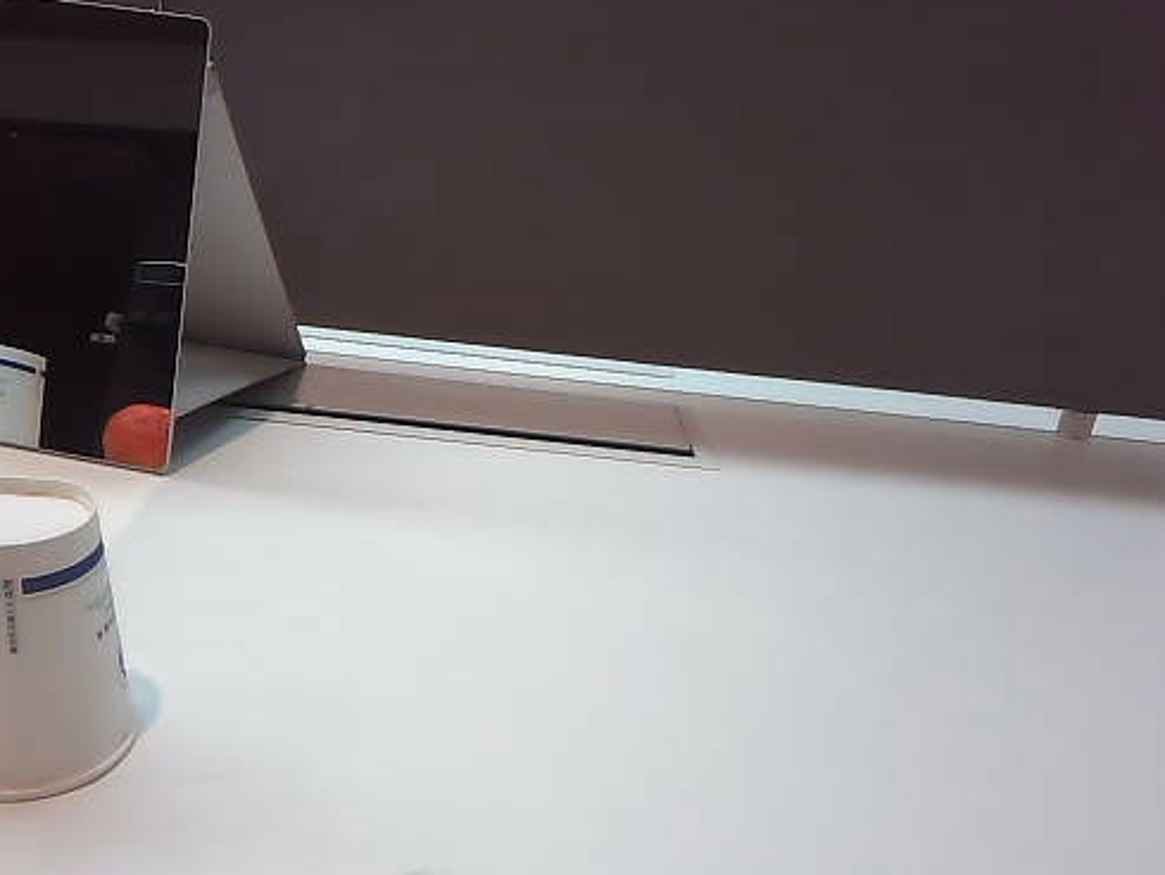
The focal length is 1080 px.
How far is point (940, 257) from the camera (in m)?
0.77
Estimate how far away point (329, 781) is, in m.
0.37
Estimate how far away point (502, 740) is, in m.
0.40
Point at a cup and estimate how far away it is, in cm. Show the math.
Location: (22, 714)
Edge pixels: (22, 479), (22, 797)
Size in the image = 797 - 479 = 318 px
Real size ≈ 10.3 cm
Depth = focal length · real size / size in the image = 1080 · 10.3 / 318 = 35.0 cm
